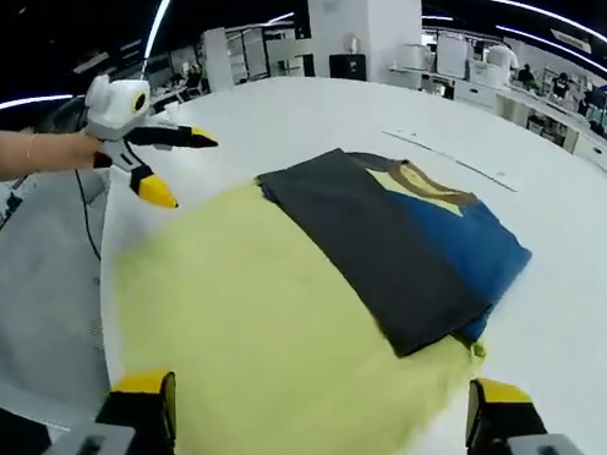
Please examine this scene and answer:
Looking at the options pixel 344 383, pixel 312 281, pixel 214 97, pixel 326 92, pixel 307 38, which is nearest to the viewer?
pixel 344 383

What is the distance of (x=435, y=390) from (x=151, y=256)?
32.0cm

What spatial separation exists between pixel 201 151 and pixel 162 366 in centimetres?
47.2

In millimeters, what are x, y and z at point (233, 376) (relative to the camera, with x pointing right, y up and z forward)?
(-53, -106, 161)

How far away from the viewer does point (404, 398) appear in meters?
0.133

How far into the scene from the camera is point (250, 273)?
236 millimetres

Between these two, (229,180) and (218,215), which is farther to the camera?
(229,180)

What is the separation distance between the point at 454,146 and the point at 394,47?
105.02 inches

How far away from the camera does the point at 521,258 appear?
0.201 metres

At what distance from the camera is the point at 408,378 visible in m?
0.143

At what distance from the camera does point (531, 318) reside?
0.156 metres

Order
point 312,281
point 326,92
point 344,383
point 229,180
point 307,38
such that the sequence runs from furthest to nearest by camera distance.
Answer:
point 307,38 > point 326,92 > point 229,180 > point 312,281 > point 344,383

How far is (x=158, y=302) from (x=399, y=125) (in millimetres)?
570

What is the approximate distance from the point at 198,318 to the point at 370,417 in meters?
0.159

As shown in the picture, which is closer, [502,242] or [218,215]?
[502,242]

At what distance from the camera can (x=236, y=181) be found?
1.260ft

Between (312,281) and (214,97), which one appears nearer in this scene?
(312,281)

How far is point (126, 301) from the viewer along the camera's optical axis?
0.741ft

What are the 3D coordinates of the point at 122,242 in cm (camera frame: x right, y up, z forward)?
(-26.1, -1.4, 30.9)

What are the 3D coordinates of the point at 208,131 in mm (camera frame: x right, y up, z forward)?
(-263, 272, 654)

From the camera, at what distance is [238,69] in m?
5.043

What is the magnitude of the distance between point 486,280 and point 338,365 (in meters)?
0.152

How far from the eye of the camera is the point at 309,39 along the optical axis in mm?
2669
